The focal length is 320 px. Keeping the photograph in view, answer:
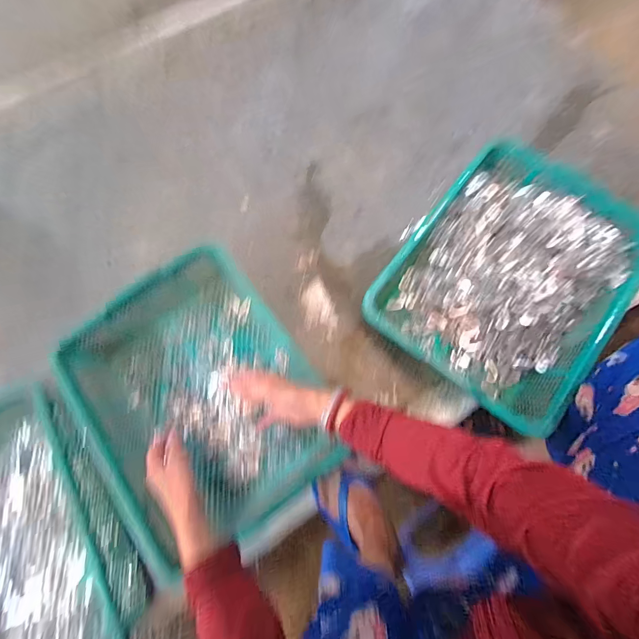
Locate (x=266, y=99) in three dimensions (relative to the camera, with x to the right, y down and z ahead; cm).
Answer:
(-15.0, -62.3, 89.8)

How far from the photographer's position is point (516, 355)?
62.0 centimetres

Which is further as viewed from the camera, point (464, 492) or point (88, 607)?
point (88, 607)

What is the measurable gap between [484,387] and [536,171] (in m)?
0.46

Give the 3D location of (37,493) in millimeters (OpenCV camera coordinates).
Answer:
(-526, 324, 619)

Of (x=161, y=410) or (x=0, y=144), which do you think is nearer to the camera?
(x=161, y=410)

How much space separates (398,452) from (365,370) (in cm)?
30.8

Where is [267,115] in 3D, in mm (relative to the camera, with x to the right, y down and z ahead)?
(-146, -574, 893)

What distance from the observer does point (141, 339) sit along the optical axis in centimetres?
68.3

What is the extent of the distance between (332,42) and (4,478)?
1.27 meters

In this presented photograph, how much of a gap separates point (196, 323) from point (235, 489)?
1.128 feet

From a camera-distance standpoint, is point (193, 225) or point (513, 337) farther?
point (193, 225)

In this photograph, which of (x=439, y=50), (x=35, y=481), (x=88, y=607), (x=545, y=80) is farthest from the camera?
(x=439, y=50)

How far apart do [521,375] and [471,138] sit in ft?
2.10

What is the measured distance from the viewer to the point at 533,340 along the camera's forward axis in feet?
2.00

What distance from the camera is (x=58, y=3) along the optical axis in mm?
1162

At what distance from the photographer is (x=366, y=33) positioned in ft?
2.85

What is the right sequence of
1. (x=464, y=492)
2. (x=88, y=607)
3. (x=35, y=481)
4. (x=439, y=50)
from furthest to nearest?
(x=439, y=50), (x=35, y=481), (x=88, y=607), (x=464, y=492)

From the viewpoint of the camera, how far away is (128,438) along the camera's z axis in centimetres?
62.9

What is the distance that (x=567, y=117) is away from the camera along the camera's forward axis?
2.464ft

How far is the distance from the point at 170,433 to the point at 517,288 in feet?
2.15

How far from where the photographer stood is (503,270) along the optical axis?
61.5 cm

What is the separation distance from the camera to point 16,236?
2.817 ft
